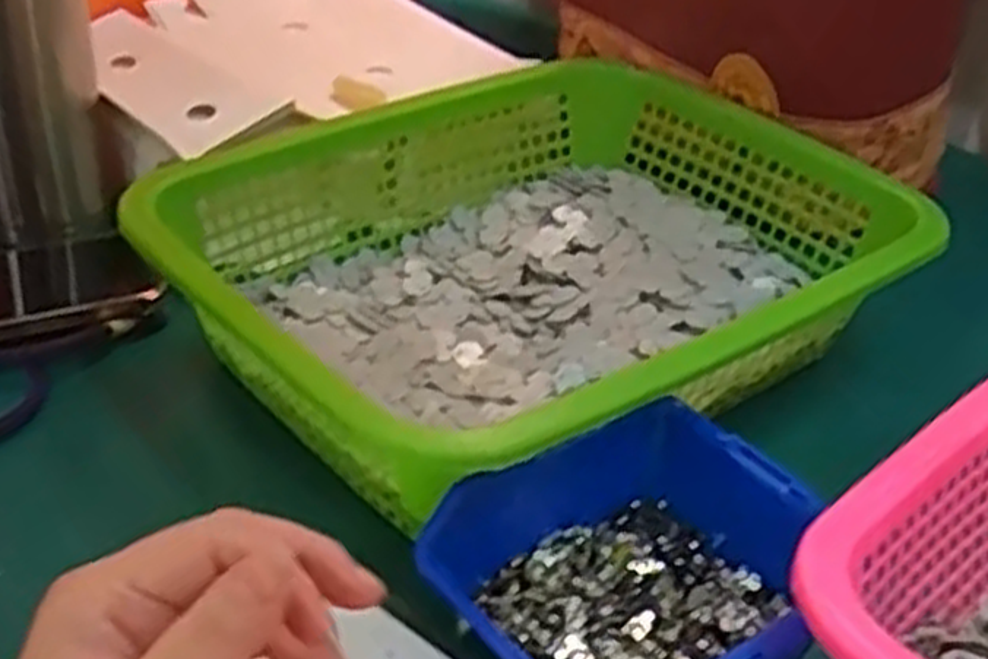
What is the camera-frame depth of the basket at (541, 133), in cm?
57.6
